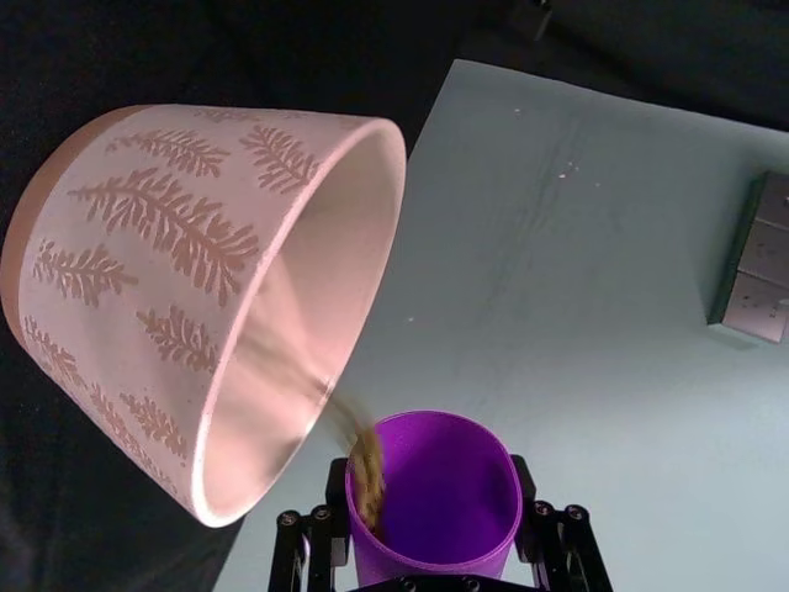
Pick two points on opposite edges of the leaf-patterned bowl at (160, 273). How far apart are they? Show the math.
Real size: about 13.5 cm
Edge pixels: (27, 187), (351, 350)
Size in pixels = sqrt((351 - 27)^2 + (350 - 187)^2) = 363 px
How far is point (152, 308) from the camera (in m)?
0.102
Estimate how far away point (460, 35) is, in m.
0.505
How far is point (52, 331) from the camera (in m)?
0.119
